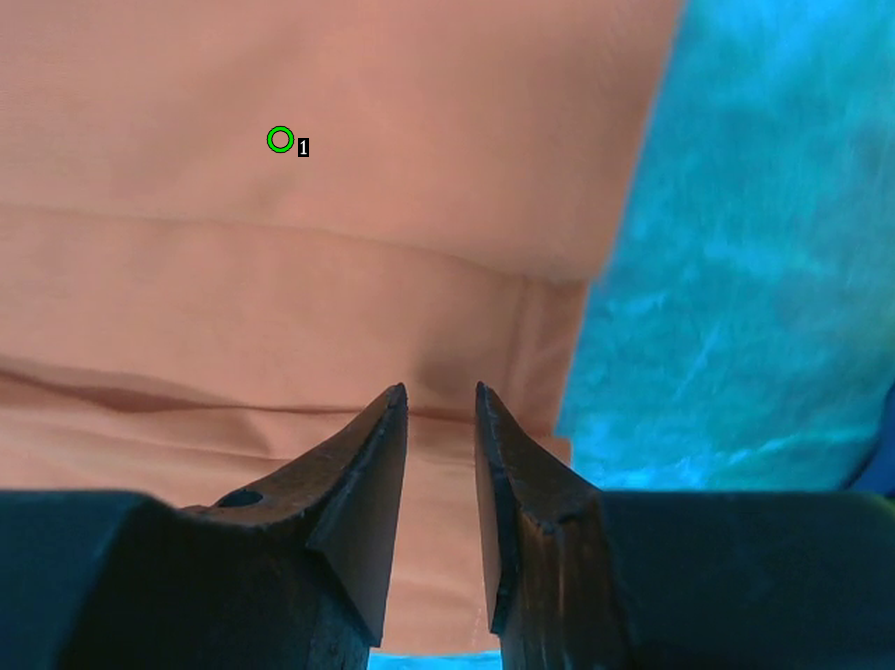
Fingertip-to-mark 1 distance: 3.0 in.
